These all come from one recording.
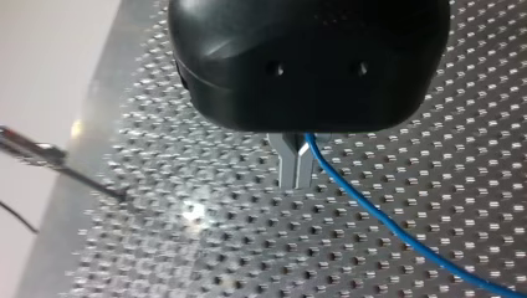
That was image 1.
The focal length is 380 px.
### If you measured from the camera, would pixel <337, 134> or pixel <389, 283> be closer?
pixel <389, 283>

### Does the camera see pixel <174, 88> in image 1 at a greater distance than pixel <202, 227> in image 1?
Yes.

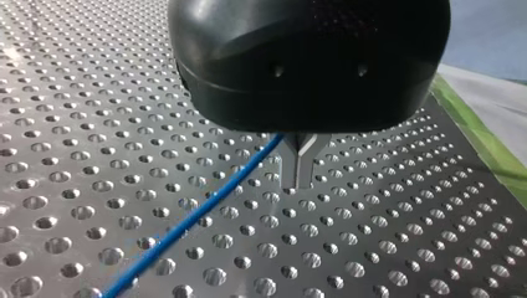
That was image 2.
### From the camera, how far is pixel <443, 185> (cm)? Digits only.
25.7

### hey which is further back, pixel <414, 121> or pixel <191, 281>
pixel <414, 121>

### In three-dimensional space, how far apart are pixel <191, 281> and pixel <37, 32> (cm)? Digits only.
30.0

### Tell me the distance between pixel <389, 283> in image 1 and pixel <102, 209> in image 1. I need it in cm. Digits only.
28.1

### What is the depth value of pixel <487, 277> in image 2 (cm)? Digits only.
18.5

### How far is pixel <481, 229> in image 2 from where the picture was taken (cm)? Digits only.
22.1

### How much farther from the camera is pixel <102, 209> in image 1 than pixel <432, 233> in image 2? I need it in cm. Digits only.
17.3

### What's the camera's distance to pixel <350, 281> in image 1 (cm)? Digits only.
33.0

